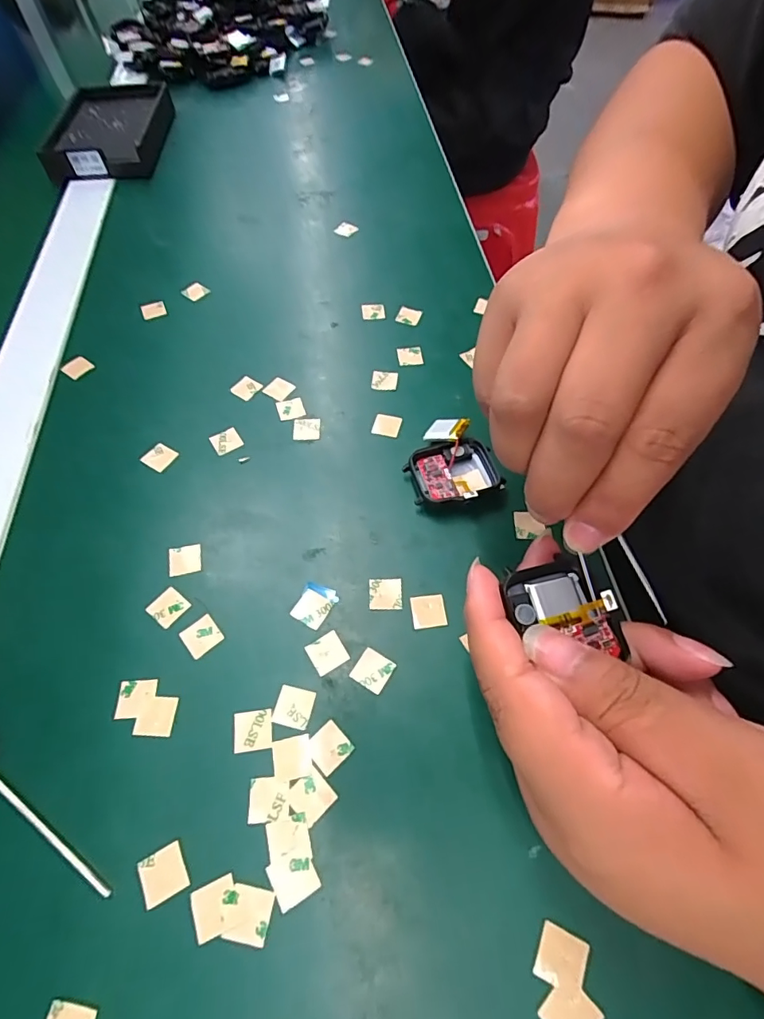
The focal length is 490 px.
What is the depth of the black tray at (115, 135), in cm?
45.9
